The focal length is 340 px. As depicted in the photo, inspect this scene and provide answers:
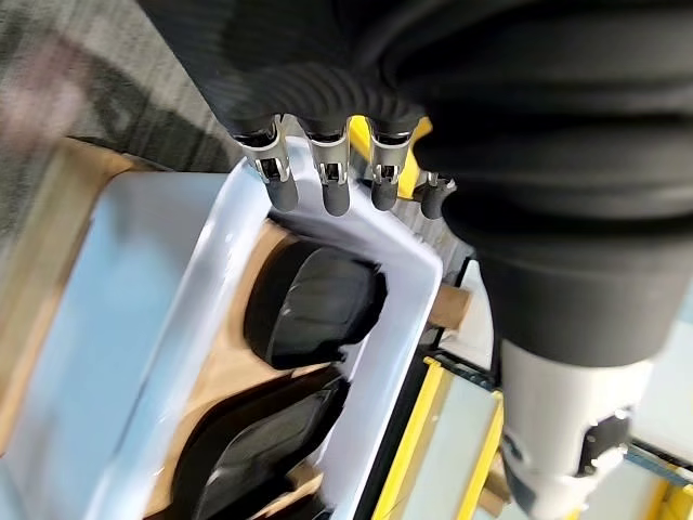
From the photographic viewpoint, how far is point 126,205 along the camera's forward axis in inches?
14.58

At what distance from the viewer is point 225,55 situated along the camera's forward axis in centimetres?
7.0

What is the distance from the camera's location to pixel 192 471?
0.313 m

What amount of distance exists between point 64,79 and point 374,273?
55.4cm

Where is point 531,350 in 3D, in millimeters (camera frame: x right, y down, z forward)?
(34, 14, 66)

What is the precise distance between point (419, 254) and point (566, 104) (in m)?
0.475

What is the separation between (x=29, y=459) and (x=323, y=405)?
0.342 metres

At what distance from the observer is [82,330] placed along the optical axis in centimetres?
34.8

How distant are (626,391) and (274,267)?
11.23 inches

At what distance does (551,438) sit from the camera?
0.072 meters

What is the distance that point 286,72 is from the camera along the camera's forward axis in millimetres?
73

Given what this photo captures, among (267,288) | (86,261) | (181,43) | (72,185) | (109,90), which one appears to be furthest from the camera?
(109,90)

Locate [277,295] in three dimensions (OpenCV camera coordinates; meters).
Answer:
(-0.070, 0.014, 0.310)

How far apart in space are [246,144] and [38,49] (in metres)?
0.618

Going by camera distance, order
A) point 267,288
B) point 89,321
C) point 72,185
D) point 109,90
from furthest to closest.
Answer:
point 109,90
point 72,185
point 89,321
point 267,288

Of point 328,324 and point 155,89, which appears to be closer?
point 328,324

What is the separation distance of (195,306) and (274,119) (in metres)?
0.137

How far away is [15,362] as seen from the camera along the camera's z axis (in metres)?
0.410

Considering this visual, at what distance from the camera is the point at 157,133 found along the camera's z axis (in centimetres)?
62.4

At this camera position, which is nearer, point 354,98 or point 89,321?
point 354,98

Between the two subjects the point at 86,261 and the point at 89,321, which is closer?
the point at 89,321

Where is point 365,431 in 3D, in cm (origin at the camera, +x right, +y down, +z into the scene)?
(1.9, 25.8, 57.5)

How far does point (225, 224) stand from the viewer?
206mm
